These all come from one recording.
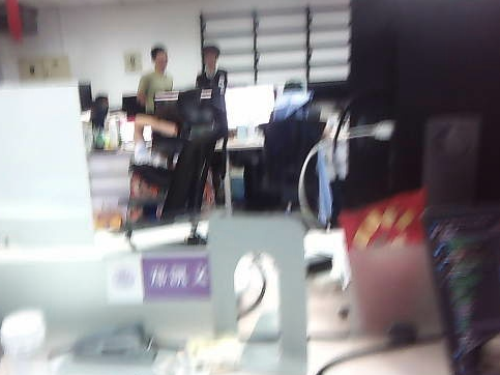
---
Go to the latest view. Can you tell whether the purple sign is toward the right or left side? Left.
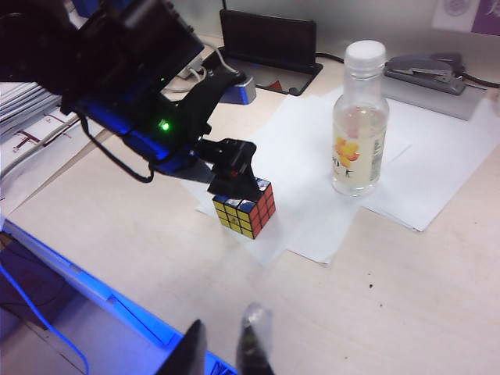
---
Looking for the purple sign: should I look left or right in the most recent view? Right.
